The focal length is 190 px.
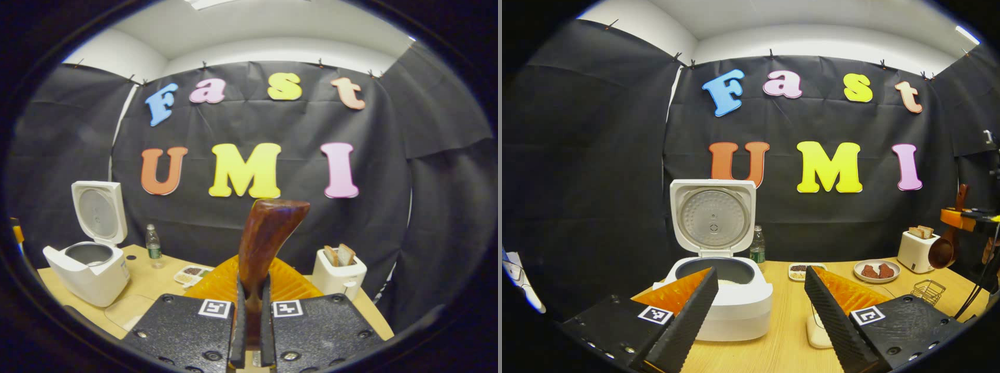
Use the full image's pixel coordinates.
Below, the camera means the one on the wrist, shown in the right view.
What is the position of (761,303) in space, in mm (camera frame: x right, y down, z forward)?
(10, 209, 241)

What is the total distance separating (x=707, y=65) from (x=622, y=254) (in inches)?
52.61

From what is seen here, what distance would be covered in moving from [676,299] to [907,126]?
45.86 inches

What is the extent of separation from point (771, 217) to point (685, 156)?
567 mm

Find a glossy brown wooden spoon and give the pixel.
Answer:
(947, 241)

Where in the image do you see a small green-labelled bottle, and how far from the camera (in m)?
(757, 248), 0.660 m

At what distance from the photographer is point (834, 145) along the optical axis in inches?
32.52

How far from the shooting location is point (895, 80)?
2.304 ft

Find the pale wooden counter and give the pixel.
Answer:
(770, 356)

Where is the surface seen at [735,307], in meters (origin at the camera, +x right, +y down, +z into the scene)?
(-0.028, 0.207, 0.227)

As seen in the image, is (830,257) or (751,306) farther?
(830,257)

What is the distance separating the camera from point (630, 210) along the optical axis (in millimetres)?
747

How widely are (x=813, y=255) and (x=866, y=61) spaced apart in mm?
1351

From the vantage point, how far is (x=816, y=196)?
84.3 centimetres

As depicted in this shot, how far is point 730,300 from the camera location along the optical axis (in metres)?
0.238

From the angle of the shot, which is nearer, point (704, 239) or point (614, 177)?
point (704, 239)

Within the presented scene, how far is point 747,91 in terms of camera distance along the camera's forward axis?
942 mm

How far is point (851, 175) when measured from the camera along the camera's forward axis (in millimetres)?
802

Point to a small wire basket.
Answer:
[928,291]

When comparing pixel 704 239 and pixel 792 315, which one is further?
pixel 704 239

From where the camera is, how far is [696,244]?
499 millimetres

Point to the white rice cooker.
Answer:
(723,294)
